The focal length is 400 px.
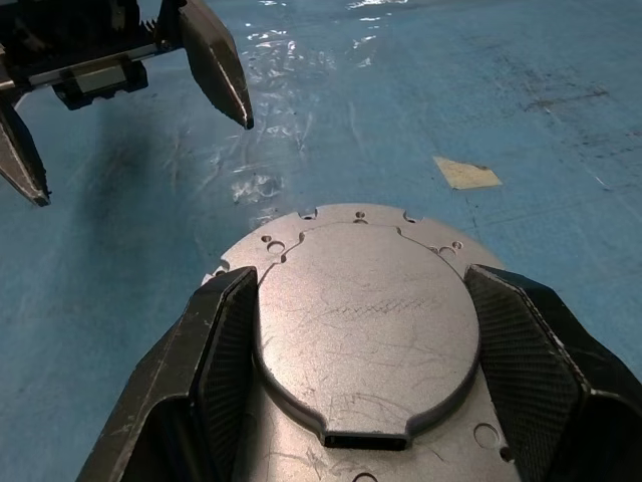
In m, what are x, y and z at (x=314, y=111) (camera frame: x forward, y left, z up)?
(0.257, 0.000, 0.085)

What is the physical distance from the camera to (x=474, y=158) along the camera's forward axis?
0.213m

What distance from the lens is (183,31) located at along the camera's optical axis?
6.16 inches

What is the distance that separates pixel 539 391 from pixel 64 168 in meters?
0.269

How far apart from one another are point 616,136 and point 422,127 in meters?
0.104

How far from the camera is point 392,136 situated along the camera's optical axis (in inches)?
9.13

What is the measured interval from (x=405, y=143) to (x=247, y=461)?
0.628ft

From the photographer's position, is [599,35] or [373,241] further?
[599,35]

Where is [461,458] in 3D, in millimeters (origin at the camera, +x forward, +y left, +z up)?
(76, -28, -41)

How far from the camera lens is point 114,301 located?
0.556 ft

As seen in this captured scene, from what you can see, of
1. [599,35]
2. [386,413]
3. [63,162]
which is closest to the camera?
[386,413]

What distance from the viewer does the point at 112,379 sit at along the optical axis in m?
0.146

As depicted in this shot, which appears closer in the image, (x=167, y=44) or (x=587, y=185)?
(x=167, y=44)

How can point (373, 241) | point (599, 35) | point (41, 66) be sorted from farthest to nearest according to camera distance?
point (599, 35) > point (41, 66) > point (373, 241)

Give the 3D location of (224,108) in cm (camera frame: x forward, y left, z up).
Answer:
(14.8, 3.4, 5.0)

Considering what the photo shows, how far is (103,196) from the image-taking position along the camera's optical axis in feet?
0.719

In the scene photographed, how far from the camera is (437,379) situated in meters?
0.081

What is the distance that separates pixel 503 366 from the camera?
0.081m

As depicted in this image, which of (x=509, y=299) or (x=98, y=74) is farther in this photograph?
(x=98, y=74)

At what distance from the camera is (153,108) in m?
0.278

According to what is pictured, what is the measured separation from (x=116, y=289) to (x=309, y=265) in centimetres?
11.3

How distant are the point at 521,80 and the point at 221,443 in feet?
0.937

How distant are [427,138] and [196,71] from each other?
0.132 metres
